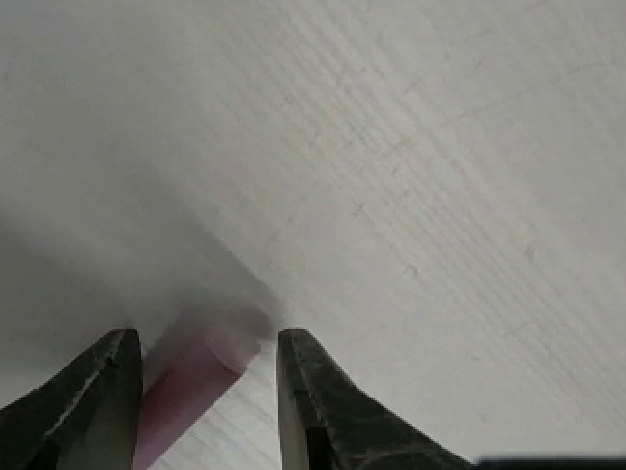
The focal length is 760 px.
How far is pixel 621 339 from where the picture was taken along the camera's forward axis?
168 millimetres

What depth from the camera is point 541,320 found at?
6.33 inches

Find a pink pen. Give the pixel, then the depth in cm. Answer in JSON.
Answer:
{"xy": [192, 370], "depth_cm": 14.1}

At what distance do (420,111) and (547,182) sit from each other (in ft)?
0.101

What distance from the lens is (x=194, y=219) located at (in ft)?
0.433

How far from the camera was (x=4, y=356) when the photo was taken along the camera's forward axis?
0.132 m

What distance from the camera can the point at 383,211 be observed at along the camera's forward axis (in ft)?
0.464

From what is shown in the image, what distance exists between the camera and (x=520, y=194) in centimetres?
14.8

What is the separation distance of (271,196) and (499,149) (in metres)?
0.043

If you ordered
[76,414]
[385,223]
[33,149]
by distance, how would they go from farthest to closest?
[385,223] → [33,149] → [76,414]

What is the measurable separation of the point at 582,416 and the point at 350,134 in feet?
0.290

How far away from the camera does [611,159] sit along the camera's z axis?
0.150 metres

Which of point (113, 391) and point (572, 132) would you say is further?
point (572, 132)

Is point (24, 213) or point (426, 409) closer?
point (24, 213)

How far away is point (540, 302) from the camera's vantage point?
0.159m

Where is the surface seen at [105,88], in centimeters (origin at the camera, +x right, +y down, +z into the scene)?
(-3.3, -2.4, 12.0)

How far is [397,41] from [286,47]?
0.019 meters

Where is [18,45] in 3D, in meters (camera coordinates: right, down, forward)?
(-0.045, -0.029, 0.114)
